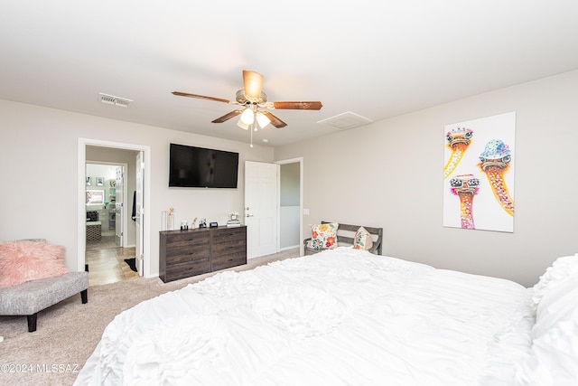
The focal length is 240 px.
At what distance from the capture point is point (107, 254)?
535cm

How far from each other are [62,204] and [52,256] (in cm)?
75

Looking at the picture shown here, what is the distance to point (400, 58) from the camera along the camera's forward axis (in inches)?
78.6

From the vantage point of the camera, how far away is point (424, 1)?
1.43 metres

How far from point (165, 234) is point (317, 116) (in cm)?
288

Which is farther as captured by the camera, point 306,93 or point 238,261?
point 238,261

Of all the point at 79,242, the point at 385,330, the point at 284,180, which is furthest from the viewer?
the point at 284,180

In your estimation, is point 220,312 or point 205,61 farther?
point 205,61

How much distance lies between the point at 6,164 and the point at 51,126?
2.19 feet

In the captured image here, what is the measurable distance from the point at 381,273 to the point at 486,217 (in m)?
1.63

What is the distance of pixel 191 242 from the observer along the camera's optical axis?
3.91m

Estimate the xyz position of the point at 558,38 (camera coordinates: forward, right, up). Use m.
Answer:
(1.75, 1.95, 1.12)

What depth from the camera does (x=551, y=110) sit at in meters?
2.28

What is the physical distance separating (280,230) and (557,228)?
440 cm

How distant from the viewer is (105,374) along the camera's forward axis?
1113mm

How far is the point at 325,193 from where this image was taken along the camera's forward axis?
4391mm

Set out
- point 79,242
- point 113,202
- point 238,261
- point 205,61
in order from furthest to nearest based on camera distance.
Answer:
point 113,202
point 238,261
point 79,242
point 205,61

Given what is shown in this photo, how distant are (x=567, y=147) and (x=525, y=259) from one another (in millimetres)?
1121

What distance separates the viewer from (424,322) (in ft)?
3.84

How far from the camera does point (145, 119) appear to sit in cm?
361

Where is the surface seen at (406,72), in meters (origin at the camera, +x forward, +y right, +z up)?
(2.22, 1.09, 1.11)

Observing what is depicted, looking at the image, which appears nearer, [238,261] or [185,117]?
[185,117]

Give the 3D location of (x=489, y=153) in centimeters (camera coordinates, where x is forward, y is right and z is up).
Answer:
(262, 217, 43)
